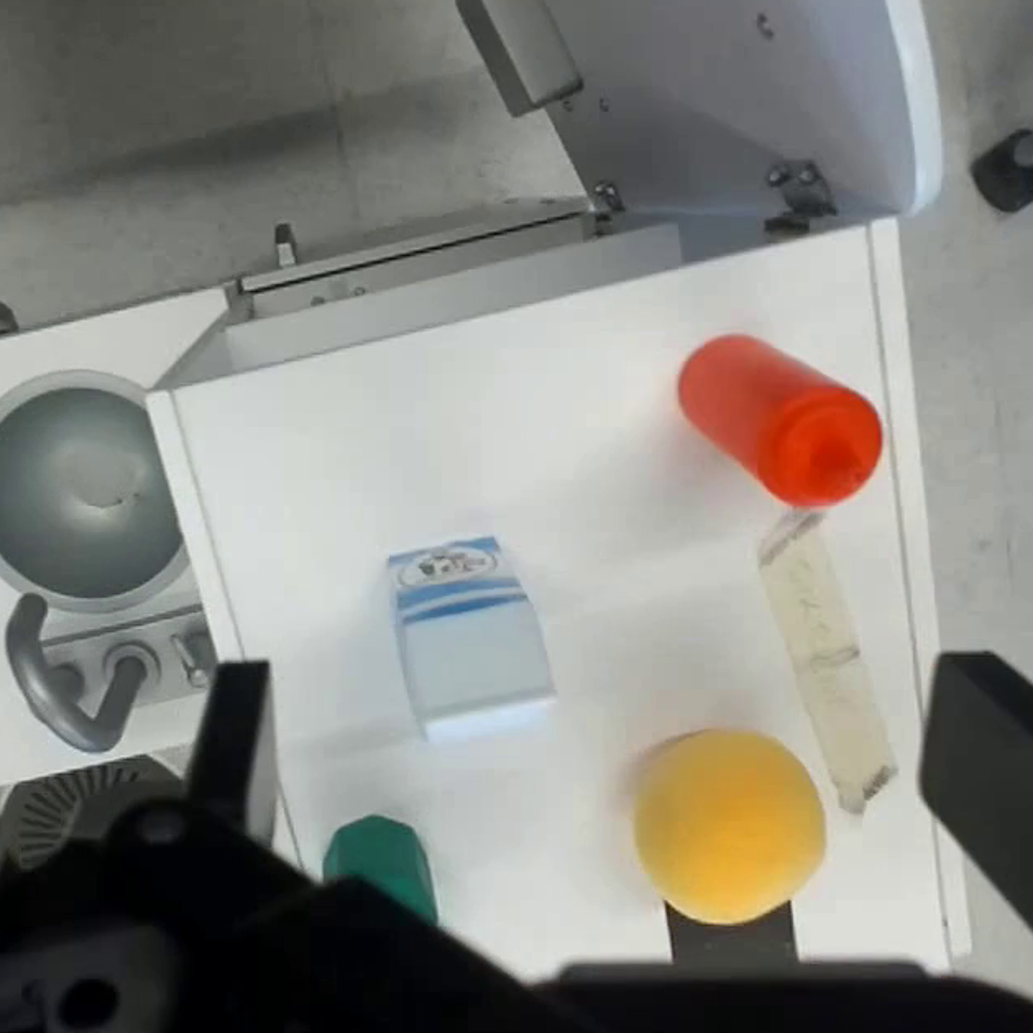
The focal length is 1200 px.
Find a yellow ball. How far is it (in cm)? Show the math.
Pixel: (728, 798)
Edges: (684, 738), (769, 909)
Apparent size = √((769 - 684)² + (909 - 738)²) = 191 px
Actual size ≈ 6.2 cm
Distance from the camera = focal length × actual size / apparent size = 1200 × 6.2 / 191 = 39.0 cm
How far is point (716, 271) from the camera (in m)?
0.41
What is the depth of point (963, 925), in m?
0.47
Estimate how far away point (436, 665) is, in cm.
34.1
